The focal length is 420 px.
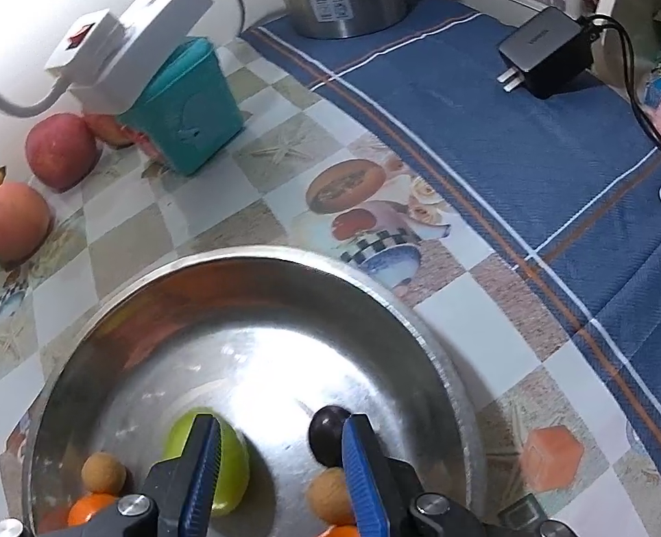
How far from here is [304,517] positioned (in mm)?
167

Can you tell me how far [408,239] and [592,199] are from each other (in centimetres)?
12.4

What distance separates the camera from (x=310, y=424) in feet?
0.570

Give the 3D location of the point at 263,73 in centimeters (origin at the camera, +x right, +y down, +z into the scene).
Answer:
(-5.8, -18.8, 36.8)

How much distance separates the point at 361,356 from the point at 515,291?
87mm

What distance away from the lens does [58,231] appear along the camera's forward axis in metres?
0.319

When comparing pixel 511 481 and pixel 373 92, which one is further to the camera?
pixel 373 92

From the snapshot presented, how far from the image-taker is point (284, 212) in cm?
26.3

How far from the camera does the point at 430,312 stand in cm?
20.7

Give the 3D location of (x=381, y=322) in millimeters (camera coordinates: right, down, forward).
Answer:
(23, 23, 183)

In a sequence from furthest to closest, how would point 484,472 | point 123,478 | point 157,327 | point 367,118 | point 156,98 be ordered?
point 367,118
point 156,98
point 157,327
point 123,478
point 484,472

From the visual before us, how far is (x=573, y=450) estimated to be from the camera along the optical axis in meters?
0.155

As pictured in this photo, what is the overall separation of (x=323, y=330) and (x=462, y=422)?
8.6 cm

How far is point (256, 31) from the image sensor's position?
429mm

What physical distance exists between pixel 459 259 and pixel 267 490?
0.153 metres

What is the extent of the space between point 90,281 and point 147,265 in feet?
0.174

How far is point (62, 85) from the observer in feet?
0.652

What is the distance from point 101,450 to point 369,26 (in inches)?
16.56

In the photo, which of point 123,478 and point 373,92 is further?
point 373,92

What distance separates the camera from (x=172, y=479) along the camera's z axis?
8.1 cm

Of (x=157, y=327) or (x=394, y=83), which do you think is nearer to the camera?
(x=157, y=327)

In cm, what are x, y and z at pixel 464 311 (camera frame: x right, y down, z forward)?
(6.8, 2.0, 20.4)

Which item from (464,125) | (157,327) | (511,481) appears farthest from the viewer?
(464,125)
